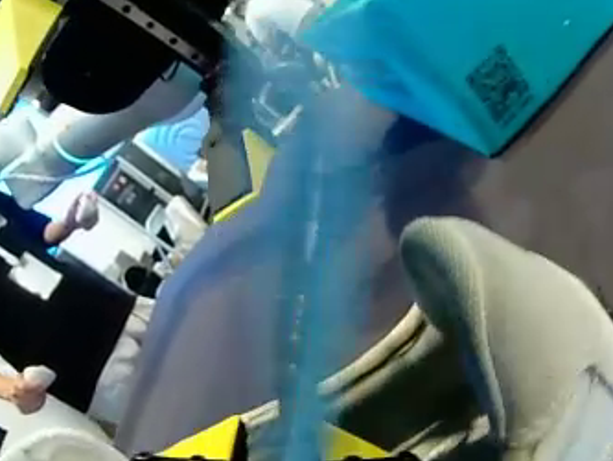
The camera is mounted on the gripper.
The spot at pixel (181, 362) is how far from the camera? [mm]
Maybe 500 millimetres.
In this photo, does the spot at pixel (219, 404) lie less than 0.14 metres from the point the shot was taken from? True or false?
false
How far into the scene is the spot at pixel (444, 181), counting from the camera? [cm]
Approximately 29.4 centimetres.
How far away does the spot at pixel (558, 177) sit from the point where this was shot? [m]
0.200 metres, roughly.
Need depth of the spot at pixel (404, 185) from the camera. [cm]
Estimated at 34.0 centimetres.
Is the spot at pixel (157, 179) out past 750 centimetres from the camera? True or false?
false
